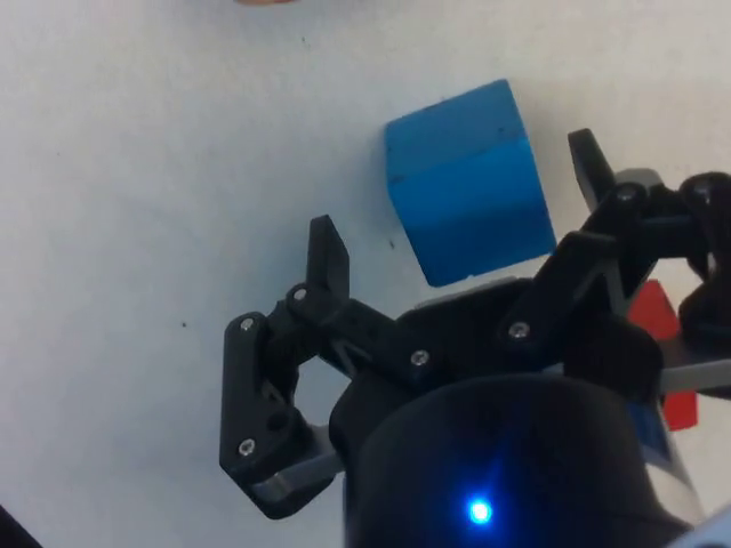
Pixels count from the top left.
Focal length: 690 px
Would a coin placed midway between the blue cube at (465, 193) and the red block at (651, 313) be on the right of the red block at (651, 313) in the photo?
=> no
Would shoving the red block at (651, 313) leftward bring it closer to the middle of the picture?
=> yes
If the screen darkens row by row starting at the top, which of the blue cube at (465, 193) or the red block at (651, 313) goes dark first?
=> the blue cube
